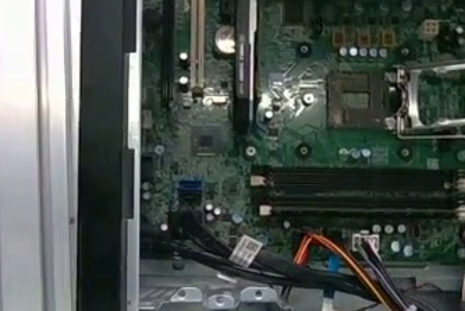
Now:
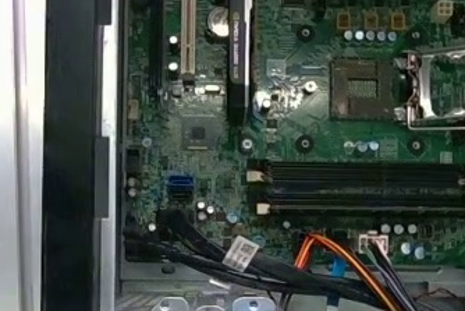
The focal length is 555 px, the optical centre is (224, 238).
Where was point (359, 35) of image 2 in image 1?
[353, 51]
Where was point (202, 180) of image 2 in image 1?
[210, 184]
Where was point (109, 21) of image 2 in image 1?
[134, 49]
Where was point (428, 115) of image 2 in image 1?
[416, 124]
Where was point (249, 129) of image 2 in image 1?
[253, 137]
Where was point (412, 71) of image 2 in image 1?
[402, 84]
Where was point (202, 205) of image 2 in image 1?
[210, 207]
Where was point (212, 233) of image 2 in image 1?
[219, 232]
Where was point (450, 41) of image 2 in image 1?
[436, 56]
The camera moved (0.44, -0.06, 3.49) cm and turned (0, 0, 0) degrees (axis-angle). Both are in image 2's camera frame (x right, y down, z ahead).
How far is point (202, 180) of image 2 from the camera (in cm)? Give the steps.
In image 1: (210, 184)
Lens distortion: small
Without the rotation = (210, 184) rotated by (0, 0, 0) degrees = (210, 184)
Parallax in x = 210 − 202 = 8 px, too small to triangulate
Estimated depth ≈ 36.8 cm
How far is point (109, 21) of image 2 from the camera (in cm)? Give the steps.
In image 1: (134, 49)
Lens distortion: small
Without the rotation = (134, 49) rotated by (0, 0, 0) degrees = (134, 49)
Parallax in y = 49 − 21 = 28 px
Pixels from centre = 49 − 238 = -189 px
Depth = (focal length × move down − pixels from centre × move ahead) ÷ parallax = (555 × (-0.06) − (-189) × 3.49) ÷ 28 = (-33.3 − (-659.61)) ÷ 28 = 626.31 ÷ 28 = 22.4 cm
